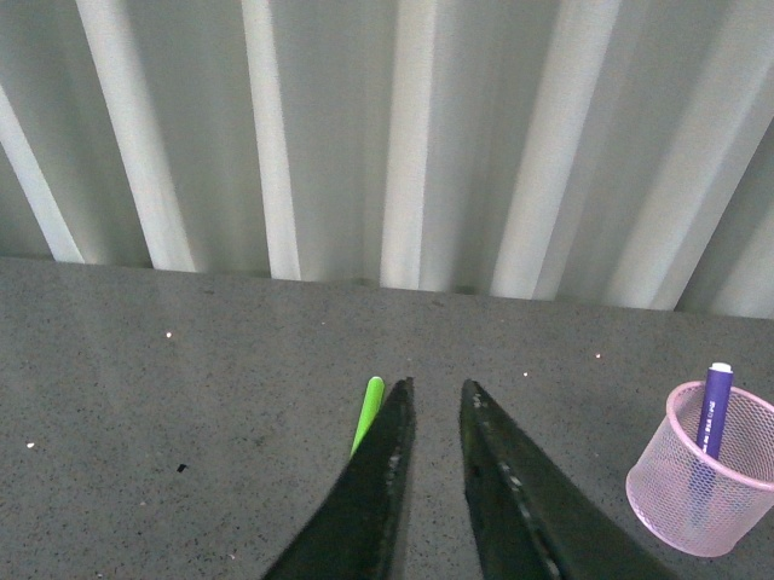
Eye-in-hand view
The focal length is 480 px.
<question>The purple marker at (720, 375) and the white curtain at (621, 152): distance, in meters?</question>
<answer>0.295m</answer>
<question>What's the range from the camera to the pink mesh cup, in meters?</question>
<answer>0.330m</answer>
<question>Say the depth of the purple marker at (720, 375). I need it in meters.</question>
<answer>0.350m</answer>
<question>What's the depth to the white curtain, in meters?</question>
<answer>0.544m</answer>
